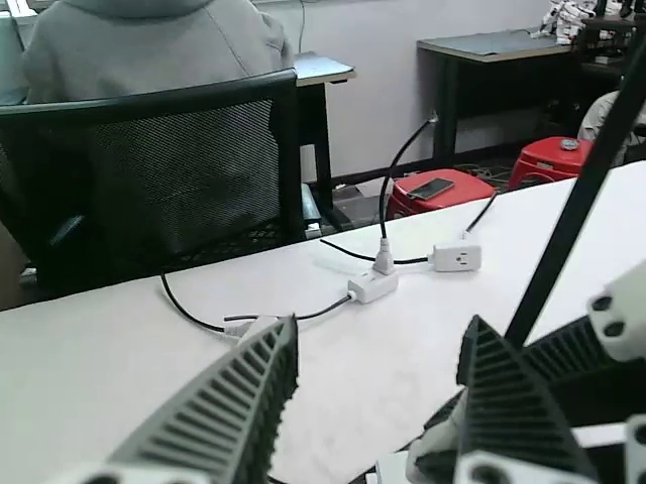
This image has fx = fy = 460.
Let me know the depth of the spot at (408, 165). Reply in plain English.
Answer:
From the viewpoint of this photo, the spot at (408, 165) is 193.7 centimetres away.
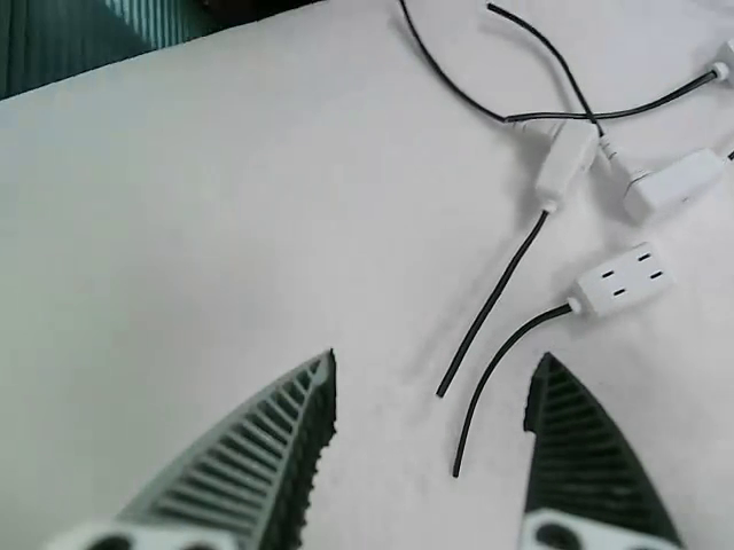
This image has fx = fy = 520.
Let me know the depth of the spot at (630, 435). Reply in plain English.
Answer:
From the viewpoint of this photo, the spot at (630, 435) is 28.4 centimetres away.
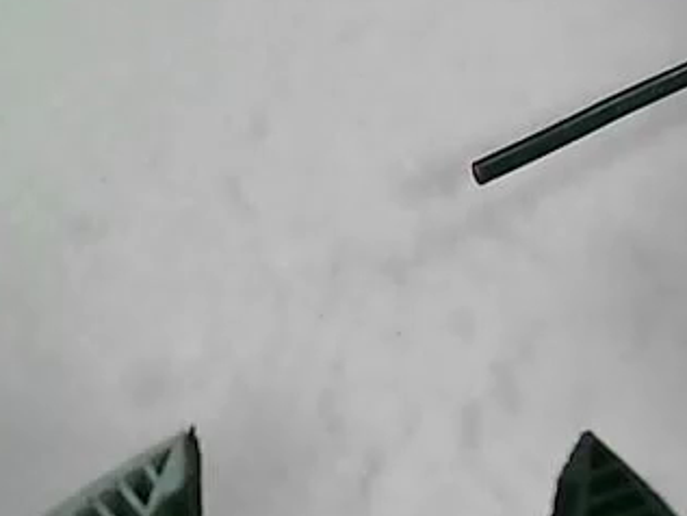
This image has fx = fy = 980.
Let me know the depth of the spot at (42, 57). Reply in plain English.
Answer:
From the viewpoint of this photo, the spot at (42, 57) is 23.3 centimetres away.
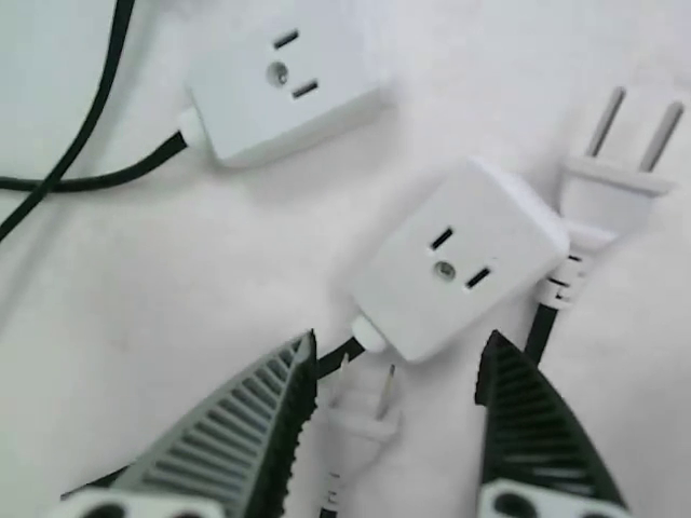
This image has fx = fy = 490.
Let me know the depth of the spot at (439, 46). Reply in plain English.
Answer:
From the viewpoint of this photo, the spot at (439, 46) is 10.9 centimetres away.
